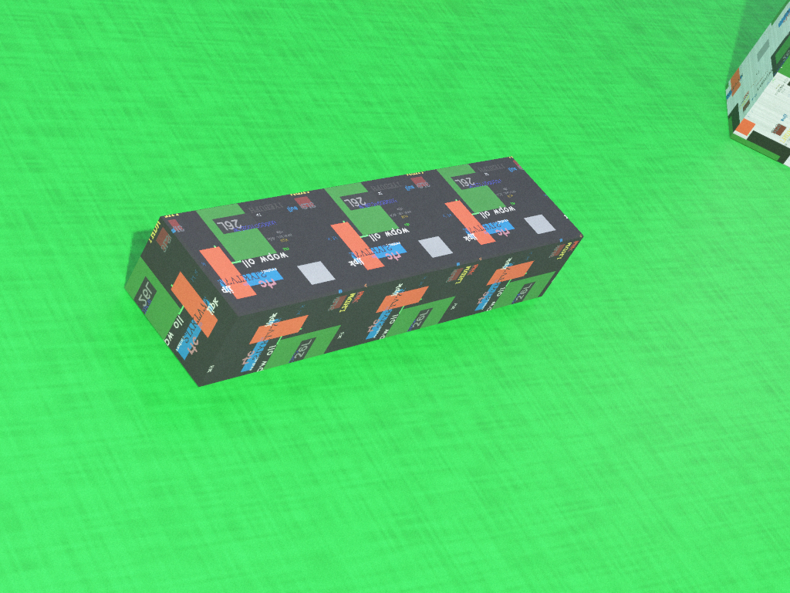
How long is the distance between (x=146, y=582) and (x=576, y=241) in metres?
0.26

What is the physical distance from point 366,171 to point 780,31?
0.29m

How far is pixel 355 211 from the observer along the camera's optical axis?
0.66 meters

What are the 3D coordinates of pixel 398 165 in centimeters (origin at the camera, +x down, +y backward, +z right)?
(-5.7, -76.7, 0.2)

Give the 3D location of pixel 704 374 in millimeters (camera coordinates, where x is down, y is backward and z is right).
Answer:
(33, -759, 133)

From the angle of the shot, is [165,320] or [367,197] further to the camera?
[367,197]

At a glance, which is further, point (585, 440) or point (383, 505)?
point (585, 440)

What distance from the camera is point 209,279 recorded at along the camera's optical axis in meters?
0.60

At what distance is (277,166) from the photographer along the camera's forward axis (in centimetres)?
72.6

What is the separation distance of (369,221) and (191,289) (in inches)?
3.42

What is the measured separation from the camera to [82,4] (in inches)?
29.38

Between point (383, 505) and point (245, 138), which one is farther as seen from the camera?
point (245, 138)

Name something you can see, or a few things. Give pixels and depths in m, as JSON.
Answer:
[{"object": "box", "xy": [346, 265], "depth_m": 0.635}]

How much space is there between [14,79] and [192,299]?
0.14 m

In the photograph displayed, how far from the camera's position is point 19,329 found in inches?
23.27

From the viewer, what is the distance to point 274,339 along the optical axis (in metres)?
0.62

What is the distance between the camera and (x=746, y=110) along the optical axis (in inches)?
36.34

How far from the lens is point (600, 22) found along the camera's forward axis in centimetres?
96.0
